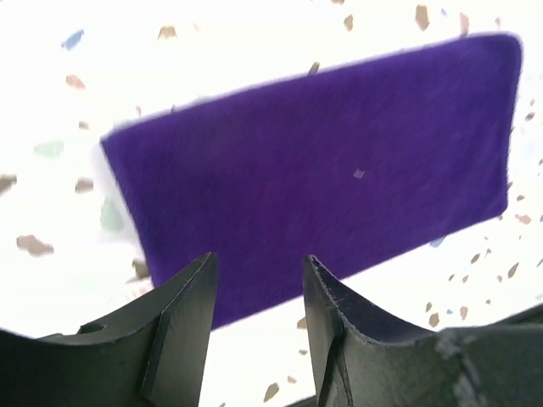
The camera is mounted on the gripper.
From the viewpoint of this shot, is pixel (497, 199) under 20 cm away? No.
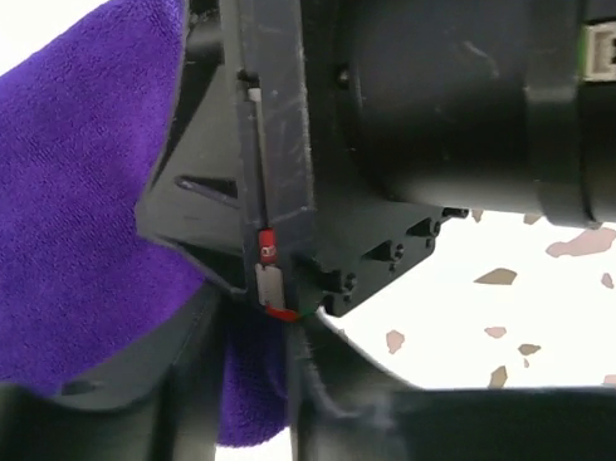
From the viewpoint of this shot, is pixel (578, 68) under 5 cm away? No.
